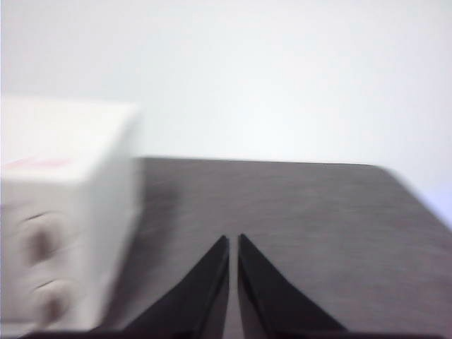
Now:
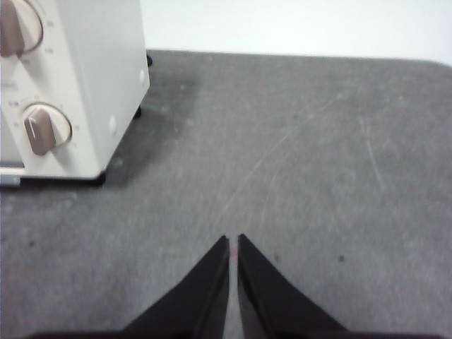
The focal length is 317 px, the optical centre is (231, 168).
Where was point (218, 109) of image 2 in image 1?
[197, 229]
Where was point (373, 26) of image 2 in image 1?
[327, 141]
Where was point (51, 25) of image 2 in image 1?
[75, 234]
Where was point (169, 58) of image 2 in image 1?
[152, 168]
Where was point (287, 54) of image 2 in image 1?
[256, 161]
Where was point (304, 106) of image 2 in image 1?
[271, 224]
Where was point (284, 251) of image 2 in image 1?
out of view
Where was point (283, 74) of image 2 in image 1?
[253, 185]
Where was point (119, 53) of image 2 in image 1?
[118, 215]
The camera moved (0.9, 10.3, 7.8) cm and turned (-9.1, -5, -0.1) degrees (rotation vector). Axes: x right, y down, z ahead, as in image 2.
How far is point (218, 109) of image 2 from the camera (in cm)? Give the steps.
Match in image 1: (197, 229)
Lens distortion: small
With the camera's turn undone = (197, 229) rotated by (9.1, 5, 0.1) degrees = (225, 178)
Parallax in y = 178 - 109 = 69 px
Pixels from centre = 178 - 168 = 10 px
Depth = (focal length · move down - pixels from centre · move ahead) / parallax = (317 · 10.3 - 10 · 7.8) / 69 = (3265.1 - 78) / 69 = 3187.1 / 69 = 46.2 cm
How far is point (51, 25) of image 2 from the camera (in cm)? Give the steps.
Match in image 1: (75, 234)
Lens distortion: small
With the camera's turn undone = (75, 234) rotated by (9.1, 5, 0.1) degrees = (111, 181)
Parallax in y = 181 - 25 = 156 px
Pixels from centre = 181 - 168 = 13 px
Depth = (focal length · move down - pixels from centre · move ahead) / parallax = (317 · 10.3 - 13 · 7.8) / 156 = (3265.1 - 101.4) / 156 = 3163.7 / 156 = 20.3 cm
